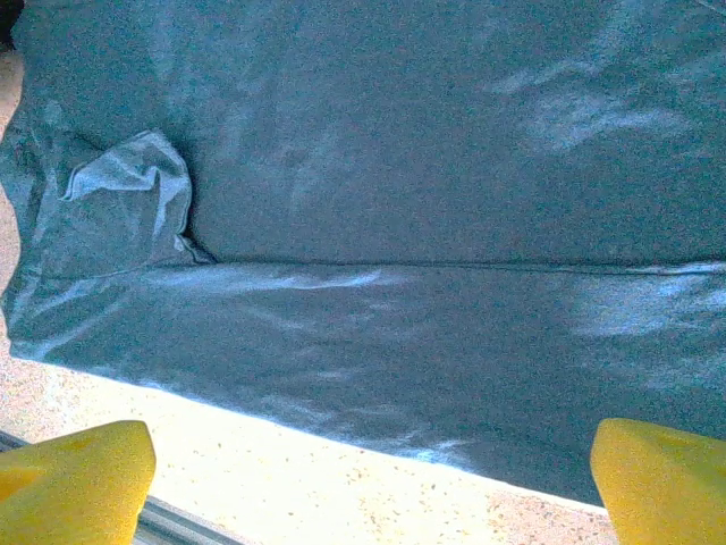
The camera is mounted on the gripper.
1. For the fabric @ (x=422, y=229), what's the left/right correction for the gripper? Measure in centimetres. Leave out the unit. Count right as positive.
3.0
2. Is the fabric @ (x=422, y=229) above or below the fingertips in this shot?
above
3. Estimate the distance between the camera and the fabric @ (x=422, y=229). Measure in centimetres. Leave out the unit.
24.5
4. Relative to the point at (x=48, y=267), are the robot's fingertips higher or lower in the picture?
lower
